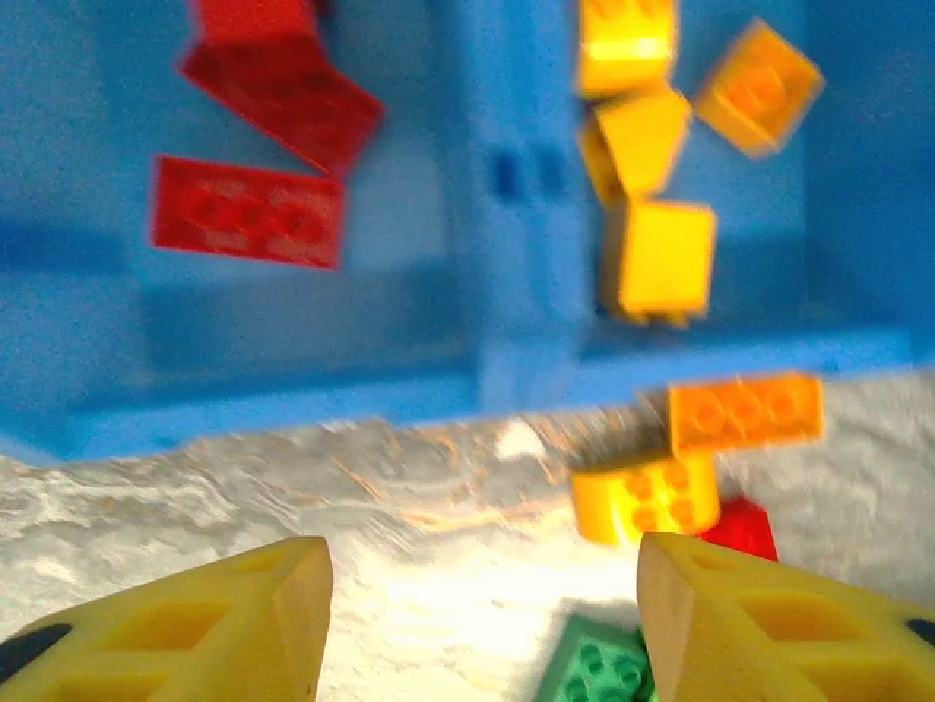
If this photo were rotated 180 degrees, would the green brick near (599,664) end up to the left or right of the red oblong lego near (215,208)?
left
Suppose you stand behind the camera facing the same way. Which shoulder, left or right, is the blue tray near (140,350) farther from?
right
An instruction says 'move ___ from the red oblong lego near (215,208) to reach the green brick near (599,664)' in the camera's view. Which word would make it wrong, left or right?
left
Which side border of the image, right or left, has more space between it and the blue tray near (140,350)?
right
